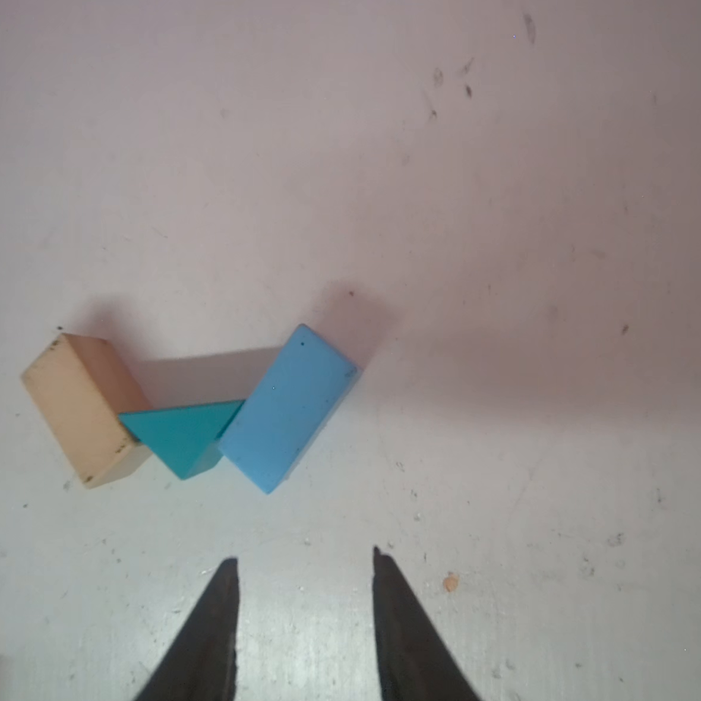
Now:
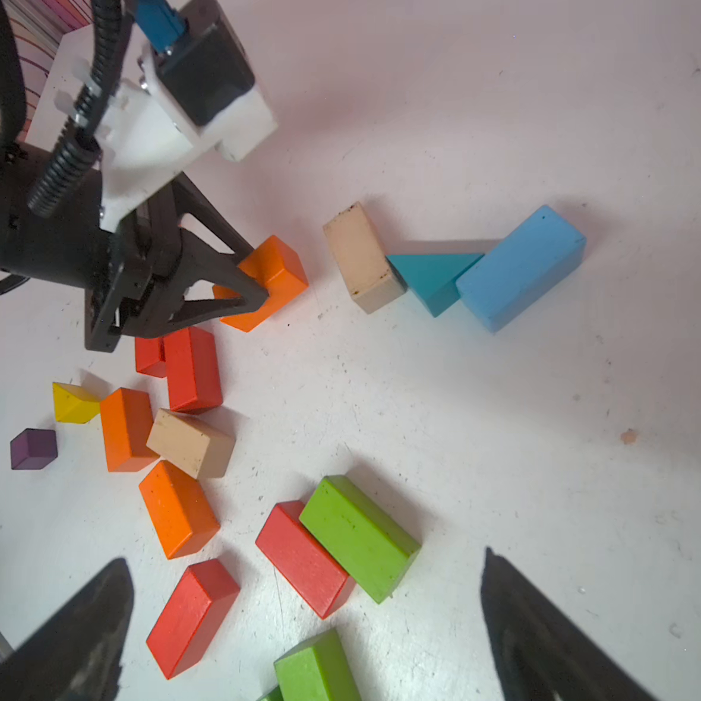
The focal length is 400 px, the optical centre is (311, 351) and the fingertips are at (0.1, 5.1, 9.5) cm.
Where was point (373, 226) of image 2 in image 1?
[91, 372]
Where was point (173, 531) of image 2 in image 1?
out of view
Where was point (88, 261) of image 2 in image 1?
out of view
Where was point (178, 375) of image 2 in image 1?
out of view
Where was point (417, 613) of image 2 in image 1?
out of view
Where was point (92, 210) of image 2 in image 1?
out of view
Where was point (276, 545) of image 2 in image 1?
out of view
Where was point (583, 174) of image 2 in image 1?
[345, 252]
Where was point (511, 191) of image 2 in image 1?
[268, 279]
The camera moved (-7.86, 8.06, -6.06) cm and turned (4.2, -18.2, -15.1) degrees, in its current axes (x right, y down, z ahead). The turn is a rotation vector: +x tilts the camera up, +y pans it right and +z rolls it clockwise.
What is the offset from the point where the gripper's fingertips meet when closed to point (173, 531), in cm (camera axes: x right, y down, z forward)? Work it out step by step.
Match in image 1: out of view, so can't triangulate
Depth by eye ≈ 28.1 cm
Right of the camera ≈ -9.7 cm
Down from the camera ≈ 11.8 cm
From the fingertips = (right, down, depth) - fingertips = (-9.7, 11.8, 28.1) - (0.1, 5.1, 9.5) = (-9.8, 6.7, 18.6) cm
Would the fingertips close on that exact spot? no
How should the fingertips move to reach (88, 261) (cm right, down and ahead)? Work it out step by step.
Match in image 1: out of view, so can't triangulate
Depth by eye ≈ 20.4 cm
Right of the camera ≈ -11.4 cm
Down from the camera ≈ -4.3 cm
From the fingertips = (right, down, depth) - fingertips = (-11.4, -4.3, 20.4) - (0.1, 5.1, 9.5) = (-11.5, -9.4, 10.9) cm
Would the fingertips close on that exact spot? no
